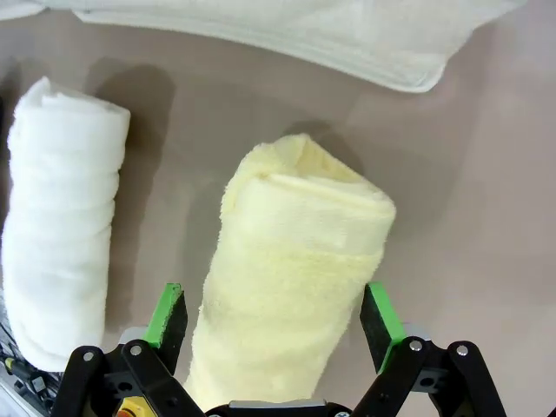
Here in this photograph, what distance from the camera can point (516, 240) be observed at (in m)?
0.171

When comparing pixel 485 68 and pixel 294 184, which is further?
pixel 485 68

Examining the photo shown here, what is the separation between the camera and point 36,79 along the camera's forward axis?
0.210m

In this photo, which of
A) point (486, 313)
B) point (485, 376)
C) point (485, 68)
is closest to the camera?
point (485, 376)

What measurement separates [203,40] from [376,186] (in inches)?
5.71

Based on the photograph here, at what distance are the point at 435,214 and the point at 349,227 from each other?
8.4 cm

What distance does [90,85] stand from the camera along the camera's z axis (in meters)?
0.201

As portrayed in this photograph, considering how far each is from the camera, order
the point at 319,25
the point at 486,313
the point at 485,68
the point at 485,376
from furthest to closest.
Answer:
the point at 486,313 > the point at 485,68 > the point at 319,25 > the point at 485,376

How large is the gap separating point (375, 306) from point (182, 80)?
17.7 cm

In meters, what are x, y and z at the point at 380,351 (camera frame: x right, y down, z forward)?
(0.041, 0.055, 0.114)

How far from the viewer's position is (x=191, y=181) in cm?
20.0

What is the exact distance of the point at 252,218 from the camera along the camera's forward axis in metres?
0.129

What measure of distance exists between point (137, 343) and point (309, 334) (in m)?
0.080

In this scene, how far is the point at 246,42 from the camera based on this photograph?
0.169m

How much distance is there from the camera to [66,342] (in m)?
0.177

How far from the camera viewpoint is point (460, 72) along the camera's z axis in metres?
0.156

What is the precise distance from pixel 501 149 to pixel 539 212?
5.6 cm

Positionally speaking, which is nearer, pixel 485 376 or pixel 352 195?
pixel 485 376

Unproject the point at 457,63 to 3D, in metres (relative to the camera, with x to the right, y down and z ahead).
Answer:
(0.110, -0.093, 0.155)

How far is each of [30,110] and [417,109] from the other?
0.224 m

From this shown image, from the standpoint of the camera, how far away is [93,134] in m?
0.148

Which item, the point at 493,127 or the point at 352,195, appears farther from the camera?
the point at 493,127

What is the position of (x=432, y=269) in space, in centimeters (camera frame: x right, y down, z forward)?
(10.0, 3.6, 18.6)
